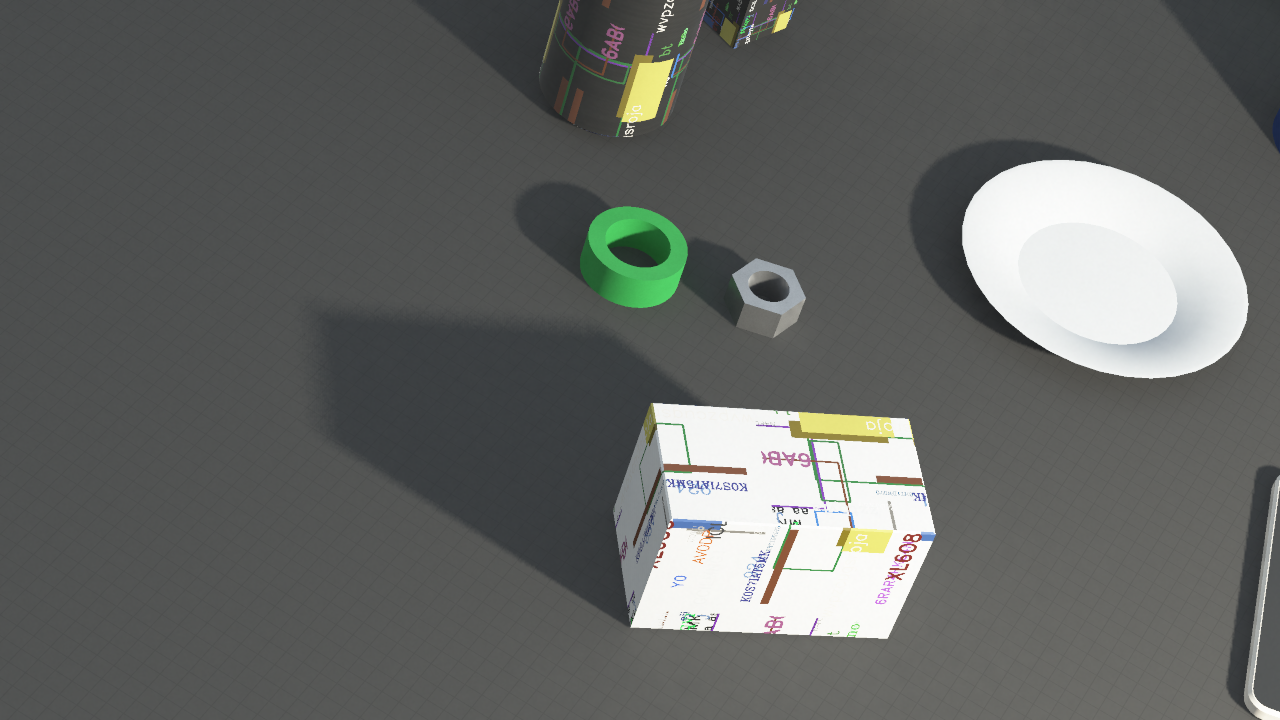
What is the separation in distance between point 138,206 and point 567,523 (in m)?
0.257

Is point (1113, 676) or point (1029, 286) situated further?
point (1029, 286)

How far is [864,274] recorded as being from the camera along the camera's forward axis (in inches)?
62.81

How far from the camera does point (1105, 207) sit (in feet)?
5.436

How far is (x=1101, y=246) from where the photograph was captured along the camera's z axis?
1643 mm

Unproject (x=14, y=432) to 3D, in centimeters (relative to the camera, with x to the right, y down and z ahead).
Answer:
(-27.1, 3.1, 140.5)

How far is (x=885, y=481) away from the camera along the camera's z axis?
4.595 ft

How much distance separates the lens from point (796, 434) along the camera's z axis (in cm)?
140.7

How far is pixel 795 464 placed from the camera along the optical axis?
1.395 m

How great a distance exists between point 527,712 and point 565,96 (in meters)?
0.366

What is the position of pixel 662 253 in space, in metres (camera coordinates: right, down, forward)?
(0.011, -0.051, 1.560)

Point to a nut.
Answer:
[767,286]

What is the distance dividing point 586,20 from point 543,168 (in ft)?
0.253

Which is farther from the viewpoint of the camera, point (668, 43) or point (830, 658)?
point (668, 43)

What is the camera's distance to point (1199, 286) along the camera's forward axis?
163.2cm

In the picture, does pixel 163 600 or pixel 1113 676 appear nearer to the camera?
pixel 163 600

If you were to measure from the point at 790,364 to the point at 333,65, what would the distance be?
0.276 meters

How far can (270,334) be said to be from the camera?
4.849 feet
